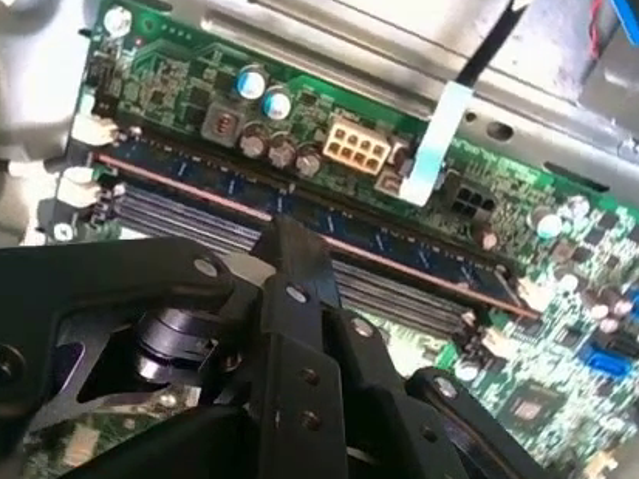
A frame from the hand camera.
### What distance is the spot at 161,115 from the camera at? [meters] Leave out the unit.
0.190

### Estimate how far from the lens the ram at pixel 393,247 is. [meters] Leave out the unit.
0.187

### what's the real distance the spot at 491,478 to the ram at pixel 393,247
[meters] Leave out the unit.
0.094

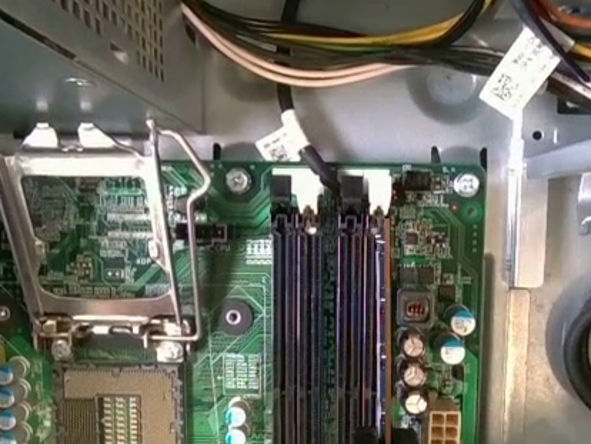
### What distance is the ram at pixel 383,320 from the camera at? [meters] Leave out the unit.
0.170

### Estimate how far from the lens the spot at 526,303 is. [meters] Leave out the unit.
0.189

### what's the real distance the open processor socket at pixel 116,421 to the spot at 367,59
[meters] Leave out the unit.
0.142

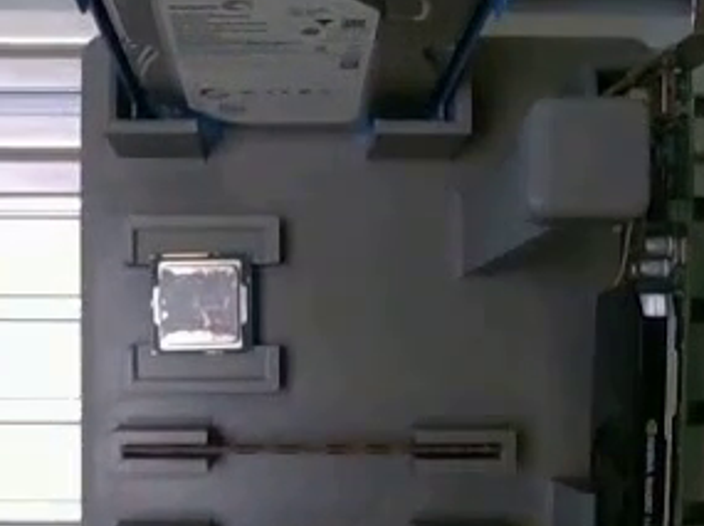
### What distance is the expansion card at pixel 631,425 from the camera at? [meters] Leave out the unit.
0.304

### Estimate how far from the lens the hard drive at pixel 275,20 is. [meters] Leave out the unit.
0.273

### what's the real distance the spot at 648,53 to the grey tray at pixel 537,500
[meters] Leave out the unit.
0.176

